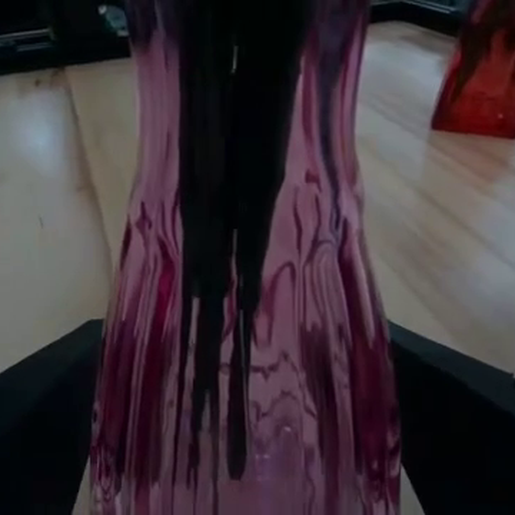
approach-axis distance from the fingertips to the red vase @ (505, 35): 19.9 cm
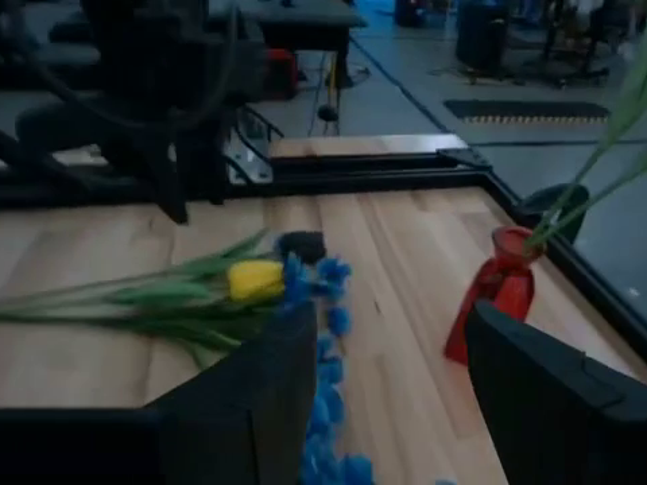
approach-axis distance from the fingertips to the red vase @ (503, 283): 18.1 cm
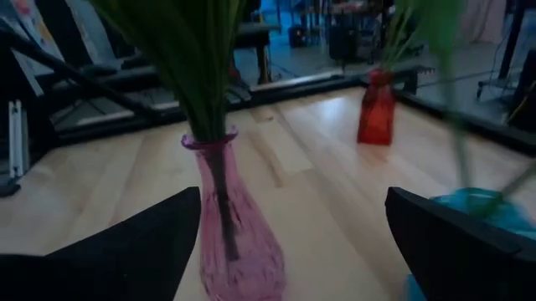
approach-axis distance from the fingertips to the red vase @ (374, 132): 30.1 cm
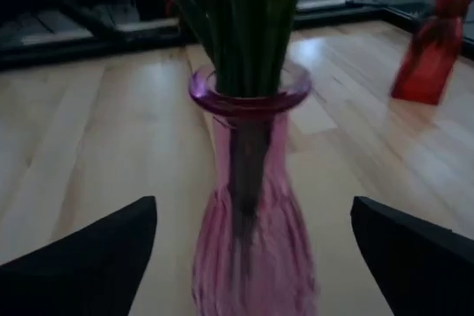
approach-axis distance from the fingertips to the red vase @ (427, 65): 22.7 cm
